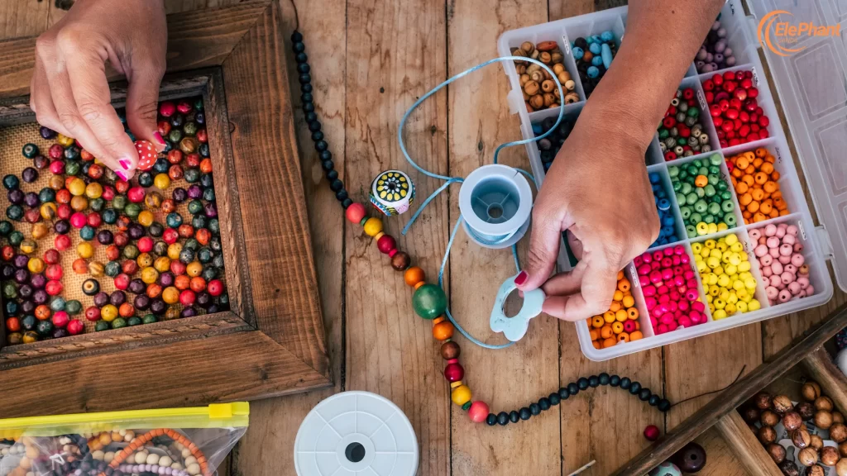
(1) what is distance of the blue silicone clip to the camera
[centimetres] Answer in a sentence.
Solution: The distance between the lens and the blue silicone clip is 66.7 cm.
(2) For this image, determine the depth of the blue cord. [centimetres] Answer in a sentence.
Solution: Judging by eye, the blue cord is 72.7 cm from the camera.
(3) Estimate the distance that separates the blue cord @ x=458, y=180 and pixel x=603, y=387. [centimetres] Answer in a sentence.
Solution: Measured in 3D, the distance from the blue cord @ x=458, y=180 to pixel x=603, y=387 is 20.9 cm.
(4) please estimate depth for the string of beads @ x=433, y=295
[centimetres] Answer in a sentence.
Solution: Judging by eye, the string of beads @ x=433, y=295 is 69.3 cm from the camera.
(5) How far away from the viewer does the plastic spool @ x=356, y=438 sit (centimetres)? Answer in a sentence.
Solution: Measured from the camera, the plastic spool @ x=356, y=438 is 65.0 cm away.
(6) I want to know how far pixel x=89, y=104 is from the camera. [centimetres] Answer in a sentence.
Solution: Looking through the camera, pixel x=89, y=104 is about 60.2 cm away.
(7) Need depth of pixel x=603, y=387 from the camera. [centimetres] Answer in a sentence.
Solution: Pixel x=603, y=387 sits 71.8 cm from the camera.
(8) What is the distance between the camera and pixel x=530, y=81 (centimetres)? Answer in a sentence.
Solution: The camera is separated from pixel x=530, y=81 by 73.0 cm.
